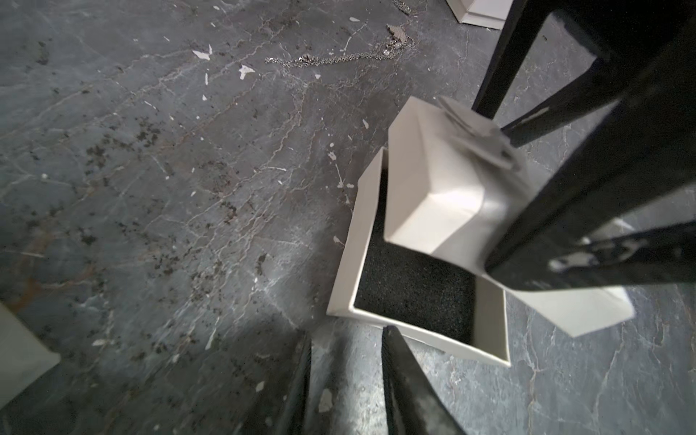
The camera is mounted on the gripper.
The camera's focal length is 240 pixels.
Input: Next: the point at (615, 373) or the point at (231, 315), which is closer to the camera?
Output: Of the two, the point at (615, 373) and the point at (231, 315), the one nearest the camera is the point at (231, 315).
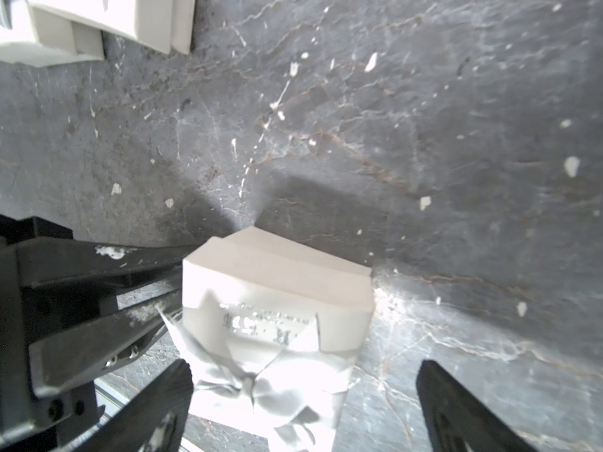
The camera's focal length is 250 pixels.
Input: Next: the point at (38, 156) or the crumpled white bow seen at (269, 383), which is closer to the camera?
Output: Of the two, the point at (38, 156) and the crumpled white bow seen at (269, 383), the one nearest the camera is the crumpled white bow seen at (269, 383).
